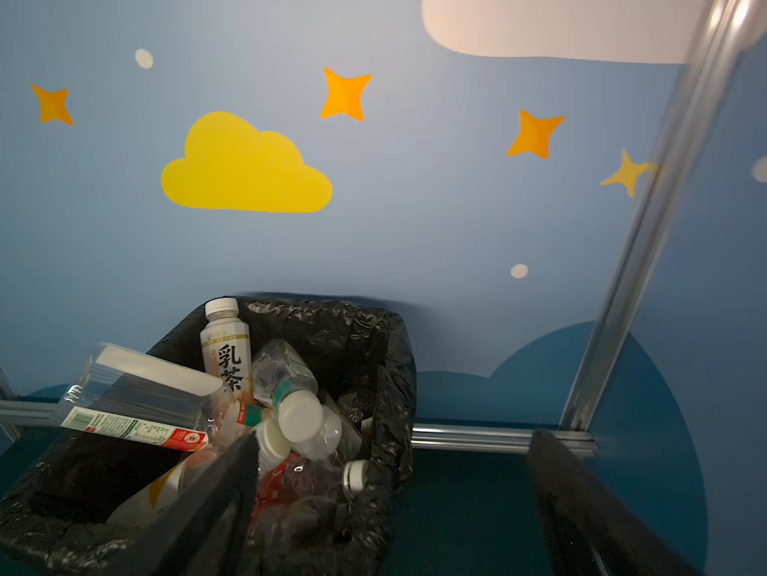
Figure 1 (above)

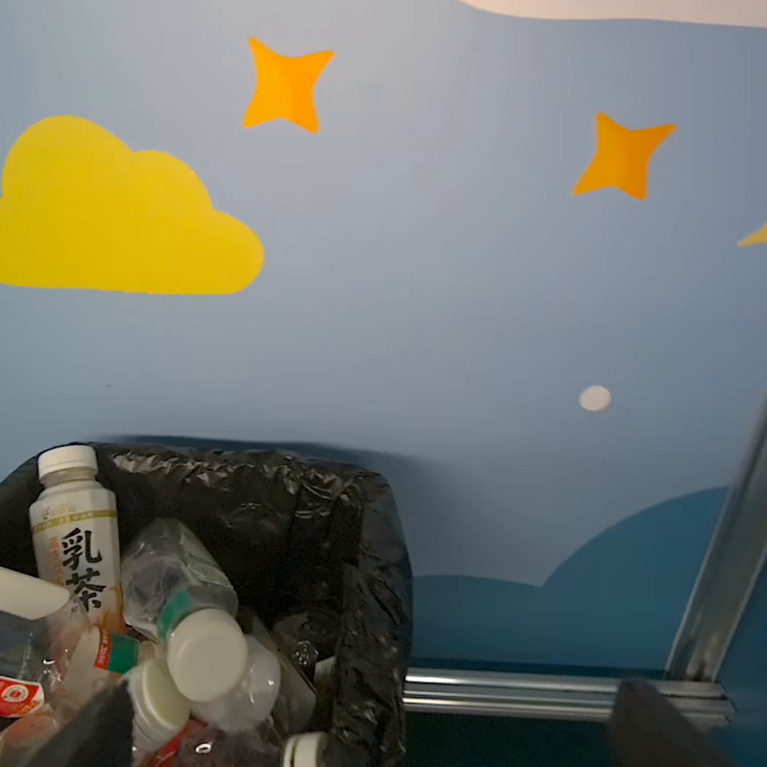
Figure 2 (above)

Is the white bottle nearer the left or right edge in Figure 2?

left

